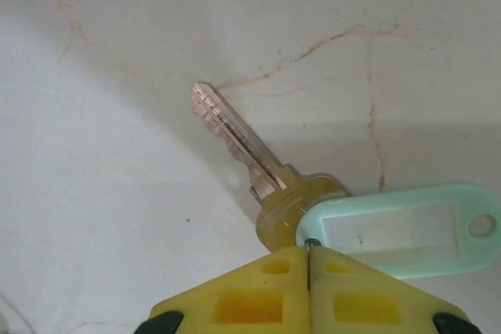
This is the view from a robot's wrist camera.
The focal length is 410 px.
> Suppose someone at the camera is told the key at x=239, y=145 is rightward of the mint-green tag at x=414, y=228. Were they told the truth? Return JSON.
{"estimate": "no"}
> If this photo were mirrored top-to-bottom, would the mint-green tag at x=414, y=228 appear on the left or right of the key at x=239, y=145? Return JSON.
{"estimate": "right"}
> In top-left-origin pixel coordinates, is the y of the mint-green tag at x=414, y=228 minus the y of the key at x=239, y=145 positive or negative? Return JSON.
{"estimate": "positive"}
